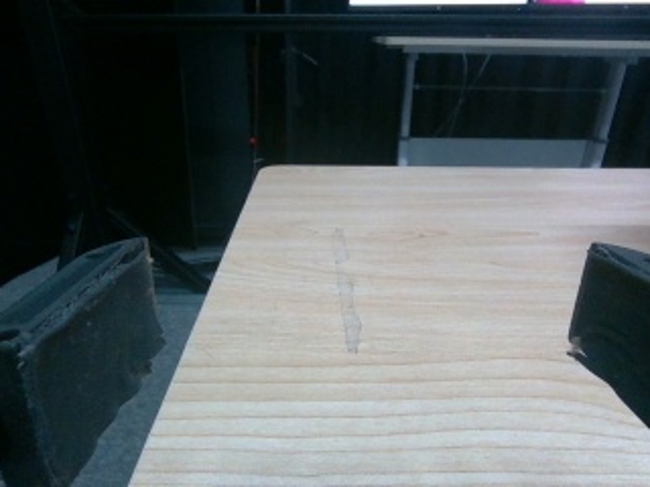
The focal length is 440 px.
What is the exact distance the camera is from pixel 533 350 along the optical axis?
23.7 cm

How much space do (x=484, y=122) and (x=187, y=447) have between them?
155.1cm

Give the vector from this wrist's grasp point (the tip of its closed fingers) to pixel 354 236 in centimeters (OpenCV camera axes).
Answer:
(1.4, -1.2, 24.2)

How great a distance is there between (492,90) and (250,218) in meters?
1.357

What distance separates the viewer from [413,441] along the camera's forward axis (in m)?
0.182

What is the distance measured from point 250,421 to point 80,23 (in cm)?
76.2

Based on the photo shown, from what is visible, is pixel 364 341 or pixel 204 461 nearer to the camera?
pixel 204 461

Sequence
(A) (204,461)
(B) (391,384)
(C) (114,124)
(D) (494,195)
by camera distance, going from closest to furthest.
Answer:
(A) (204,461), (B) (391,384), (D) (494,195), (C) (114,124)

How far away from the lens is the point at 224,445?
176mm

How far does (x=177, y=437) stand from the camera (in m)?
0.178

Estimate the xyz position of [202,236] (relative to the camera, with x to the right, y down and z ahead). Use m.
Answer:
(-0.406, -0.024, 1.451)

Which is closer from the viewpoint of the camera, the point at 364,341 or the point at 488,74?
the point at 364,341

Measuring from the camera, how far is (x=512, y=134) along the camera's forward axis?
5.025 feet

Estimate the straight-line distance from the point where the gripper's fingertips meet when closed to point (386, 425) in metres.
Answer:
0.105

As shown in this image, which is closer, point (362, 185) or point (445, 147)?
point (362, 185)

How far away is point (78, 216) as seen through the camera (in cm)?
79.1

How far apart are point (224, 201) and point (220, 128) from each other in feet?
0.772

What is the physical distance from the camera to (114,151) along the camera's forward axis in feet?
4.150

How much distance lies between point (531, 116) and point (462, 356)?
4.985 feet

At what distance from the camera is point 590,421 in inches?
7.64

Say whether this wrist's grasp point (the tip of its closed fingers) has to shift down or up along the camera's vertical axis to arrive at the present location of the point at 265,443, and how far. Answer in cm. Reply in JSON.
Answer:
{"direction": "down", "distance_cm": 7.5}

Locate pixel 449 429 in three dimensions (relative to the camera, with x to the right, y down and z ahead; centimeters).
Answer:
(5.4, 8.0, 18.8)

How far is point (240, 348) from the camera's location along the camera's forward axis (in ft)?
0.759

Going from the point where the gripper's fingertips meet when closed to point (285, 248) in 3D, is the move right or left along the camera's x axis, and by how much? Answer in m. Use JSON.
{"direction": "left", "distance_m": 0.040}

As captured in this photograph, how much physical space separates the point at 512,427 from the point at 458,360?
44 mm

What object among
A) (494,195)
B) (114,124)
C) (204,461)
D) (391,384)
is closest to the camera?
(204,461)

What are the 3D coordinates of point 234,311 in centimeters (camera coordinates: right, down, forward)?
(-5.3, 4.0, 26.0)
